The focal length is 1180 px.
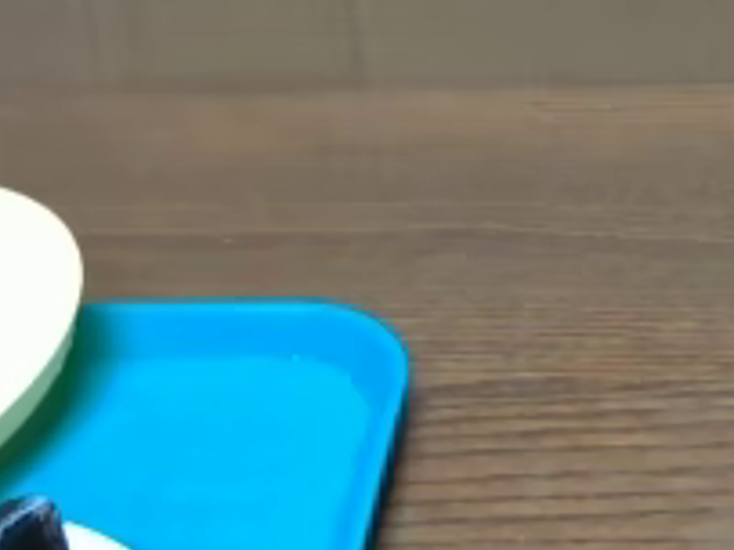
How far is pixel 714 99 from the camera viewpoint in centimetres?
58.7

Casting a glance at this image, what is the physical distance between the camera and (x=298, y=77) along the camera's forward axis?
0.668 metres

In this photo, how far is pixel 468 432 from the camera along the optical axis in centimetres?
39.5

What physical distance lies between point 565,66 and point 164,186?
0.214 meters

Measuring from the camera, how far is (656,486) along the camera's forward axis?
0.359 meters

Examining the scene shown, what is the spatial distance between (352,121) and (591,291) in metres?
0.204

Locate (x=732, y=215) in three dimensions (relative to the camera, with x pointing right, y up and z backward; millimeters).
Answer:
(157, 24, -489)

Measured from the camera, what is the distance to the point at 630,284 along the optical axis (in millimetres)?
456

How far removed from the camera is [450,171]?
554 mm

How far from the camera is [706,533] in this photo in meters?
0.340

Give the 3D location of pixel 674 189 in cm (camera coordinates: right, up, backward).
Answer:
(13.8, 3.7, -51.4)

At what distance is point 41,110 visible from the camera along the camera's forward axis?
673mm

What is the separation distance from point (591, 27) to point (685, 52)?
5.2 centimetres

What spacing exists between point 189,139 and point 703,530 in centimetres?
36.2

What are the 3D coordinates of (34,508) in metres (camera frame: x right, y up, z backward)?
(-0.025, -0.018, -0.101)

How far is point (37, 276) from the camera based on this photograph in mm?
449

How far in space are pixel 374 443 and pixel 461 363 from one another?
6.3cm

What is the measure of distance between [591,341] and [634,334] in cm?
1.7
